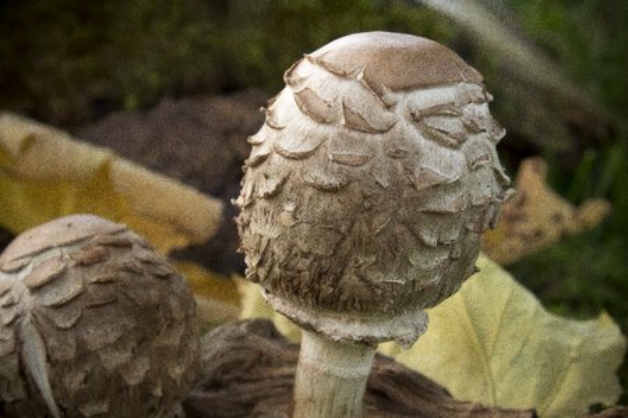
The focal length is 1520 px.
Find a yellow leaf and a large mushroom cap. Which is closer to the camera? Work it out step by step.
Yellow leaf: pixel (537, 216), depth ≈ 41.4 cm
Large mushroom cap: pixel (370, 180), depth ≈ 26.4 cm
Comparison: 26.4 < 41.4
Answer: large mushroom cap
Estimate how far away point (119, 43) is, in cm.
46.4
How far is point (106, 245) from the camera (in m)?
0.289
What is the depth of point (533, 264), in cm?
44.2
